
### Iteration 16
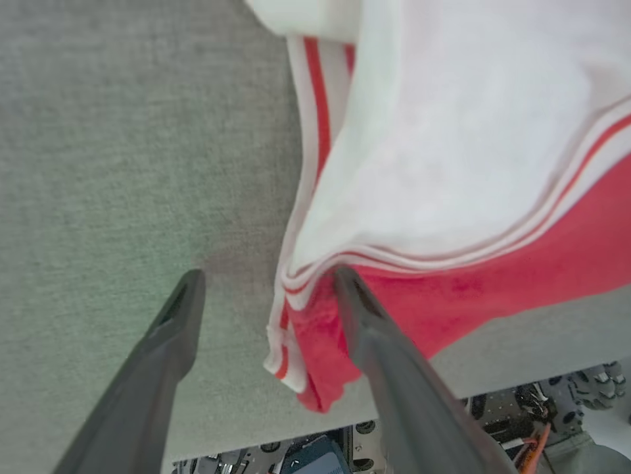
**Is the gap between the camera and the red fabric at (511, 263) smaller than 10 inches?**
Yes.


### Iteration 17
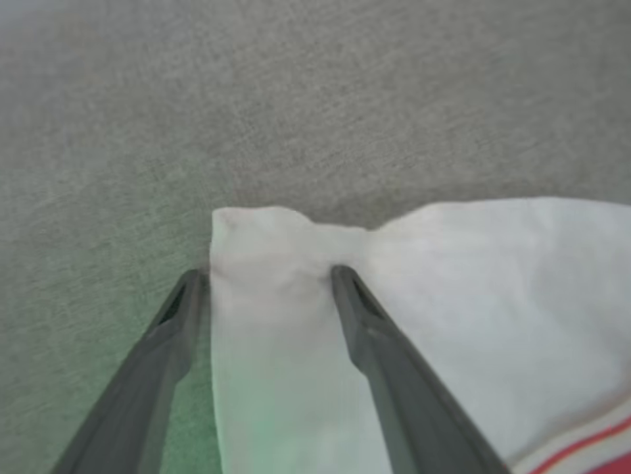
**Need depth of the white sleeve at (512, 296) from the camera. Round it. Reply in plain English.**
Around 5 inches.

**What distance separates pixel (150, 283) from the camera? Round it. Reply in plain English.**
Its depth is about 5 inches.

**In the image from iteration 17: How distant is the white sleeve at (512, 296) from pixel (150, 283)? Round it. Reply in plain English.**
It's about 5 inches.

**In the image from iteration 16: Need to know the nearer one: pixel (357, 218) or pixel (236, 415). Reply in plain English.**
That's pixel (357, 218).

